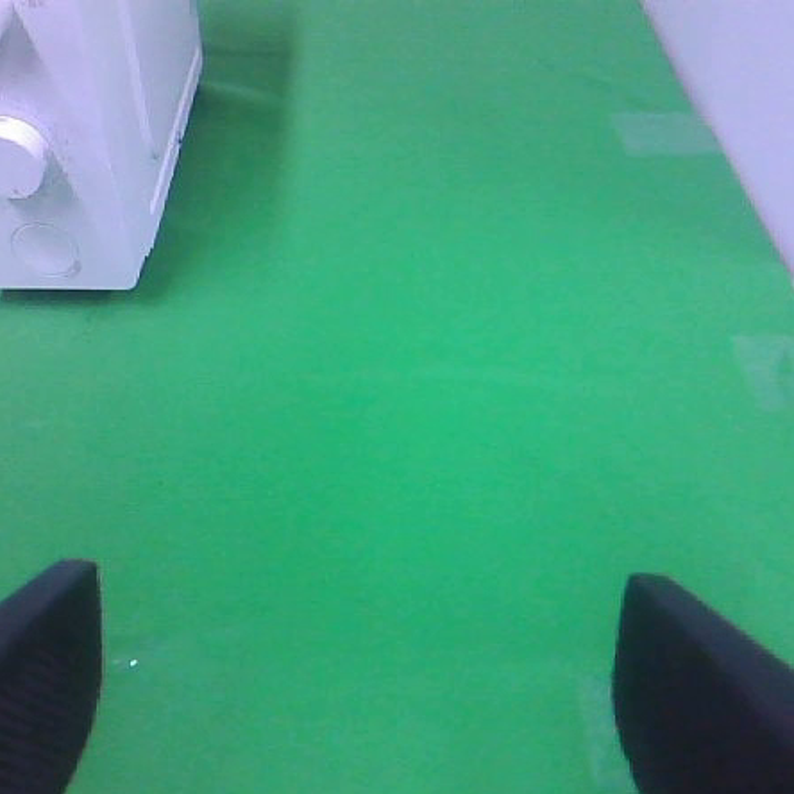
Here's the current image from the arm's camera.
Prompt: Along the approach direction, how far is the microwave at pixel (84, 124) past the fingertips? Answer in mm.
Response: About 357mm

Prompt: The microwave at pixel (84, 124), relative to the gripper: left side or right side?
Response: Left

